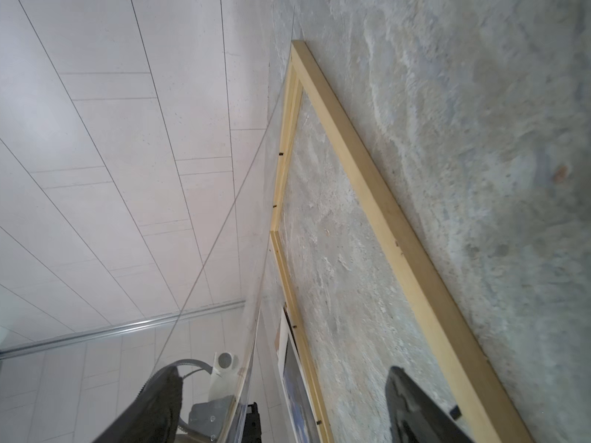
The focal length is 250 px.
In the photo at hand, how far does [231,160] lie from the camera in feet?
1.90

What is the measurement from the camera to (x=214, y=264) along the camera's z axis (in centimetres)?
83.4

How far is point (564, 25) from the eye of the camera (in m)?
0.09

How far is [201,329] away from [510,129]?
1.08m

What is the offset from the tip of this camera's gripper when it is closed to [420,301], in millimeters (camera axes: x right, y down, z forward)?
(76, -14, 51)

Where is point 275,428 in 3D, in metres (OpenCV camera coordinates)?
(-0.071, 0.673, 0.813)

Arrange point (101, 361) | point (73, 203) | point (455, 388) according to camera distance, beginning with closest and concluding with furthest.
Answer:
point (455, 388) → point (73, 203) → point (101, 361)

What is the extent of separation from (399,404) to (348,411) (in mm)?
263

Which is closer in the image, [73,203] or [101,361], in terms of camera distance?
[73,203]

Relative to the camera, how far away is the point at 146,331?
954mm

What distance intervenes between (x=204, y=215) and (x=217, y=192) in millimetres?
81

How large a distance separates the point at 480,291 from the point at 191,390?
821 millimetres

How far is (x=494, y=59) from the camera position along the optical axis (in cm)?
10.9

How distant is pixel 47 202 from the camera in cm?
50.8

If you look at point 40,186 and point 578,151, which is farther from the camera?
point 40,186

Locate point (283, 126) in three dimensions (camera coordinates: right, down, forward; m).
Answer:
(-0.019, -0.126, 0.368)

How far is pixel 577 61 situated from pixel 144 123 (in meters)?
0.55

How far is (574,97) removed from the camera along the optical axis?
0.09m

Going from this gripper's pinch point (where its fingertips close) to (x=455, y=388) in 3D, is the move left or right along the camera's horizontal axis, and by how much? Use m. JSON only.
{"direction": "right", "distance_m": 0.086}

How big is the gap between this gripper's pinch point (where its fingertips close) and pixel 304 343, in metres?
0.36

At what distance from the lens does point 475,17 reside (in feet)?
0.38

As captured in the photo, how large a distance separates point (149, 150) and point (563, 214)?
1.921ft

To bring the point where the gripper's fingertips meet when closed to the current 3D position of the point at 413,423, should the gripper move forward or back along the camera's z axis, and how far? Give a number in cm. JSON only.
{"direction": "back", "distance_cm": 2.2}

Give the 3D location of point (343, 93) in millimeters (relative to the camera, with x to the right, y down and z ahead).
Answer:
(40, -102, 222)

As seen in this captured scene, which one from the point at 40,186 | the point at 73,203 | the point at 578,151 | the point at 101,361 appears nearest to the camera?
the point at 578,151

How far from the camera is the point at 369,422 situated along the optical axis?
237 mm

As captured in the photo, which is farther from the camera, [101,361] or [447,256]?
[101,361]
